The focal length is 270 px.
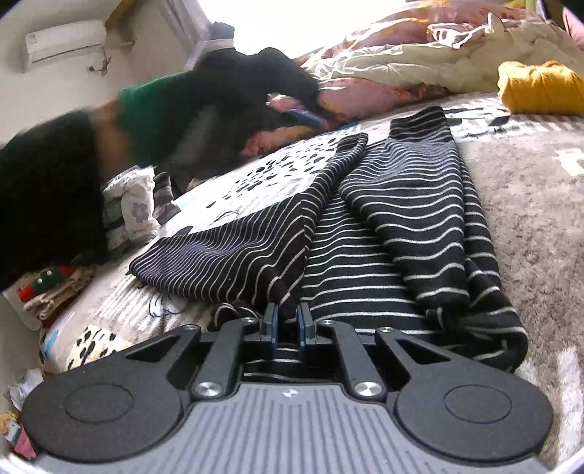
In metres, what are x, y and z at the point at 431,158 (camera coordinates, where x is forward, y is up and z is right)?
(0.223, 0.085, 0.135)

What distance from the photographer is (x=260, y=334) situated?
0.09 metres

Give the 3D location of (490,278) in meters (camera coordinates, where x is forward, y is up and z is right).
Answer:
(0.104, -0.015, 0.097)

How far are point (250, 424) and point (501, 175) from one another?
256 millimetres

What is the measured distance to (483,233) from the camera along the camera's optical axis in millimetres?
126

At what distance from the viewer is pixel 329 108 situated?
72.6 cm

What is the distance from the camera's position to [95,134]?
145 mm

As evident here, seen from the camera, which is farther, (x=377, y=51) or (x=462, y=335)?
(x=377, y=51)

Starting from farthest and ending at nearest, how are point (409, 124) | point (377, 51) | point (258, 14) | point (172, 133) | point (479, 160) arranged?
1. point (258, 14)
2. point (377, 51)
3. point (409, 124)
4. point (479, 160)
5. point (172, 133)

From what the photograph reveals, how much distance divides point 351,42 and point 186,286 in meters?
1.06

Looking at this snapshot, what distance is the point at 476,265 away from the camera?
0.11 metres

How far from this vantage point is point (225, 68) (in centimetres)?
18.1

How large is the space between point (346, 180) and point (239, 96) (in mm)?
129

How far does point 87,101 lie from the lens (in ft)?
4.88

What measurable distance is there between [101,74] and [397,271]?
2.66 metres

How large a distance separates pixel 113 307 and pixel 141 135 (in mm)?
273

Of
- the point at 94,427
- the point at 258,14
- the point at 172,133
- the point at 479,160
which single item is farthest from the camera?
the point at 258,14

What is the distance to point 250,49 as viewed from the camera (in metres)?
1.56

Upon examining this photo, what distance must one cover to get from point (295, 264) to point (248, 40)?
79.70 inches

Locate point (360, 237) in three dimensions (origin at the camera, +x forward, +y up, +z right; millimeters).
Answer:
(194, 7, 52)

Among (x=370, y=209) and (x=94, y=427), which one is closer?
(x=94, y=427)

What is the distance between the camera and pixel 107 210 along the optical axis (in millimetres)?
586

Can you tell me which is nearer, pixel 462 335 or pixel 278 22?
pixel 462 335
